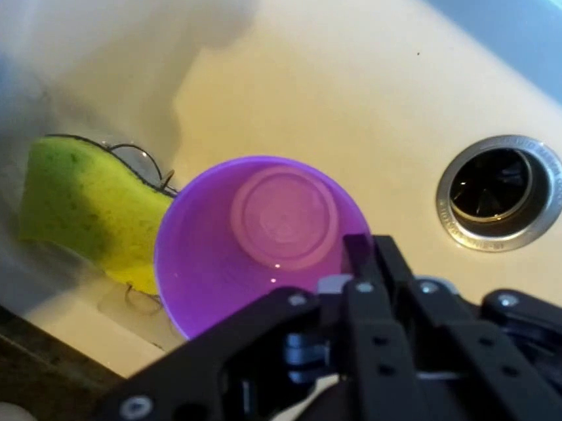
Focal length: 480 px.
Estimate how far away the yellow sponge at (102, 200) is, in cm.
31.7
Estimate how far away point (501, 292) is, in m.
0.125
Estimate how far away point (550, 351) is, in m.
0.109
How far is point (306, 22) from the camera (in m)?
0.403
